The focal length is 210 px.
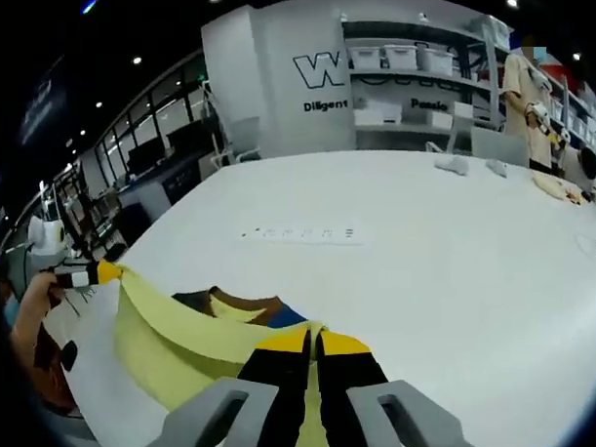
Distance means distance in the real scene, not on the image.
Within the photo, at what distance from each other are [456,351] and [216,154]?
8.723 feet

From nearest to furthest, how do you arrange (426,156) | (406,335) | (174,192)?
(406,335)
(426,156)
(174,192)

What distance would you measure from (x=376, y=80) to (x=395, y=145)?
82.1 cm

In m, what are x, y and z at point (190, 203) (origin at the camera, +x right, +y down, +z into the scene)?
(-0.412, -0.081, 0.715)

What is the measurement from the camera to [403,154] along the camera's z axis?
0.73 m

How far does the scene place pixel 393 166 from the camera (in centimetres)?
63.7

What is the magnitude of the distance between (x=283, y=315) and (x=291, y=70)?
2600 mm

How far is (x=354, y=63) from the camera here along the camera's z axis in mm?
1390

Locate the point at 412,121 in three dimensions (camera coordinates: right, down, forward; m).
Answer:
(1.316, -1.231, 1.950)

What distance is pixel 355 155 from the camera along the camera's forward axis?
2.601ft

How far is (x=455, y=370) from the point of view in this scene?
0.14 m

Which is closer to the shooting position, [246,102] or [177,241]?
[177,241]

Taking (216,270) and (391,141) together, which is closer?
(216,270)

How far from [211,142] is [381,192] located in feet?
8.09

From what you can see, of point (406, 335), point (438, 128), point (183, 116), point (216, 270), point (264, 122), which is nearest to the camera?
point (406, 335)

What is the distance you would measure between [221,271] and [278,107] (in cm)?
244.8

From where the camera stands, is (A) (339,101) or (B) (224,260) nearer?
(B) (224,260)

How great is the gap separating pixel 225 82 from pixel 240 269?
2461mm

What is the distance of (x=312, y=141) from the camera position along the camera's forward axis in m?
2.42

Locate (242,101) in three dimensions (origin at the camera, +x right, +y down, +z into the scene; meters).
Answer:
(-0.656, -1.419, 2.024)

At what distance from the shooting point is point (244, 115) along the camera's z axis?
2114 millimetres

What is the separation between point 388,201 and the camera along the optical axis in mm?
454

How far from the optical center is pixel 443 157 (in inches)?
25.47
